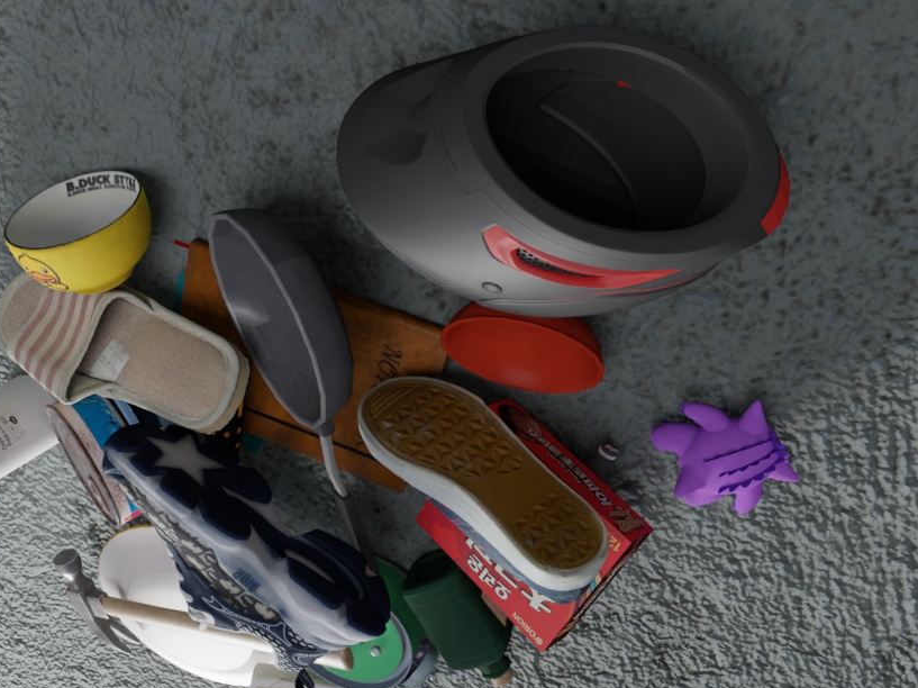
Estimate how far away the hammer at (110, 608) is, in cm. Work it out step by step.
Edges: (53, 559), (351, 669)
Physical size across the line of sight ≈ 30.6 cm
Size in the image = √((351 − 53)² + (669 − 559)²) = 318 px
Focal length ≈ 1030 px
Depth = focal length × physical size ÷ size in the image = 1030 × 30.6 ÷ 318 = 99.1 cm
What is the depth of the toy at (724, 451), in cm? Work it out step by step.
Edges: (655, 447), (785, 447)
Physical size across the line of sight ≈ 9.6 cm
Size in the image = 785 − 655 = 130 px
Depth = focal length × physical size ÷ size in the image = 1030 × 9.6 ÷ 130 = 76.1 cm
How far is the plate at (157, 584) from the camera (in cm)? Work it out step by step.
Edges: (107, 542), (247, 686)
Physical size across the line of sight ≈ 20.4 cm
Size in the image = √((247 − 107)² + (686 − 542)²) = 201 px
Depth = focal length × physical size ÷ size in the image = 1030 × 20.4 ÷ 201 = 104.5 cm
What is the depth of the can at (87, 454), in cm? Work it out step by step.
Edges: (79, 402), (128, 524)
Physical size across the line of sight ≈ 12.1 cm
Size in the image = √((128 − 79)² + (524 − 402)²) = 131 px
Depth = focal length × physical size ÷ size in the image = 1030 × 12.1 ÷ 131 = 95.1 cm
